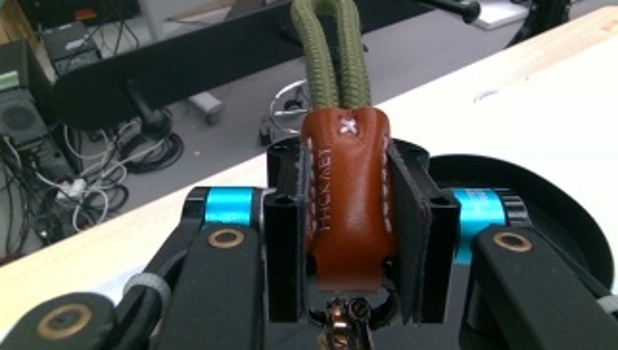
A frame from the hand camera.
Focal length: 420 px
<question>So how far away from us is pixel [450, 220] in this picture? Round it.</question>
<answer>7 centimetres</answer>
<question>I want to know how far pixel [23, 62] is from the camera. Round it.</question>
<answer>127 centimetres</answer>
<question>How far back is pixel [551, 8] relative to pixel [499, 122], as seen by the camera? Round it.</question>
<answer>82 centimetres</answer>
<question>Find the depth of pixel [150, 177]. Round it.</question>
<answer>143 centimetres</answer>
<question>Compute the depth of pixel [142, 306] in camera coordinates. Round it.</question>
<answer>6 centimetres</answer>
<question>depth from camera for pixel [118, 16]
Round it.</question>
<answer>239 centimetres</answer>
